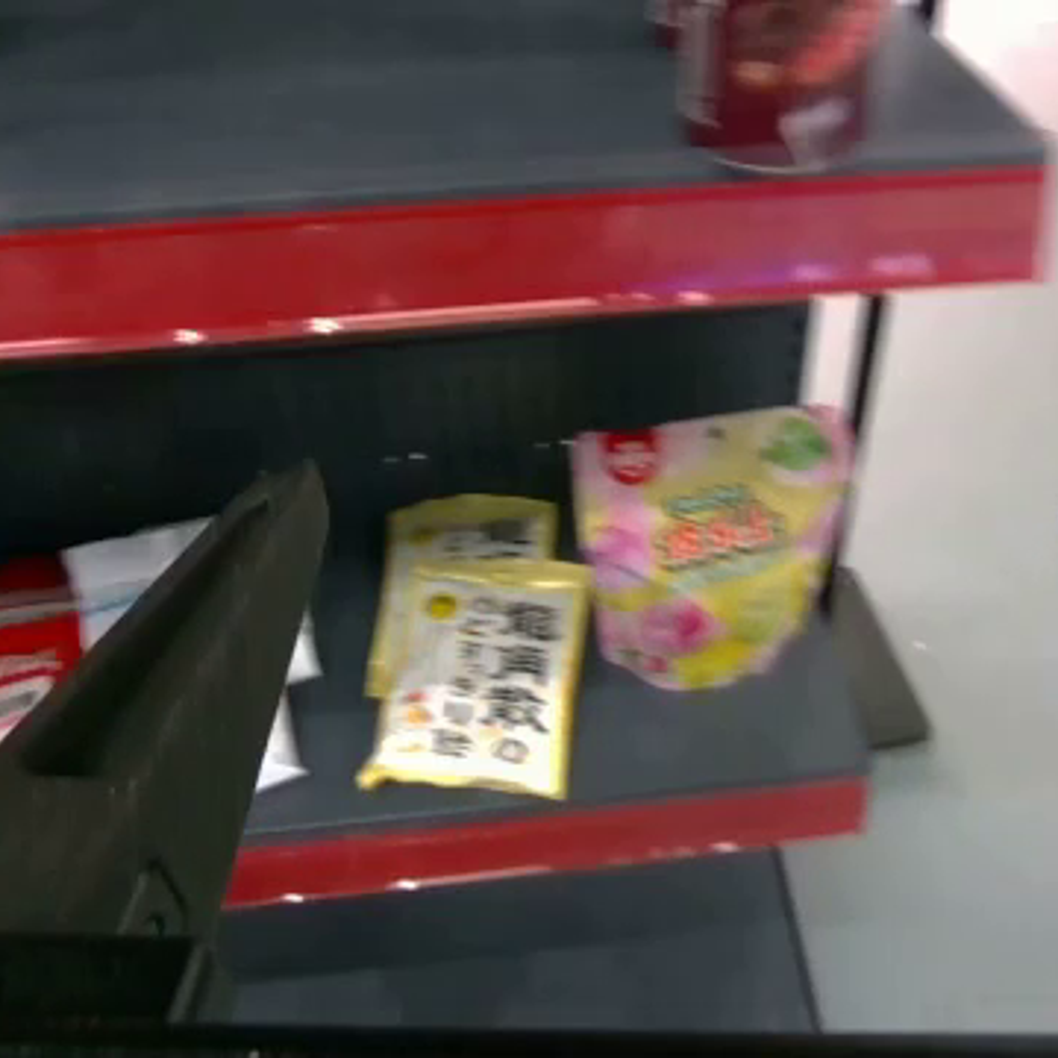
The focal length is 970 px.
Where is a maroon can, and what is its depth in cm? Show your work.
Location: (783, 74)
Edges: (680, 86), (868, 86)
Size in the image = 868 - 680 = 188 px
Physical size ≈ 6.2 cm
Depth = focal length * physical size / size in the image = 970 * 6.2 / 188 = 32.0 cm
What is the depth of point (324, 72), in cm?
41.7
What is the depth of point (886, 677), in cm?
128.7
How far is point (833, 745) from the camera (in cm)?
66.4
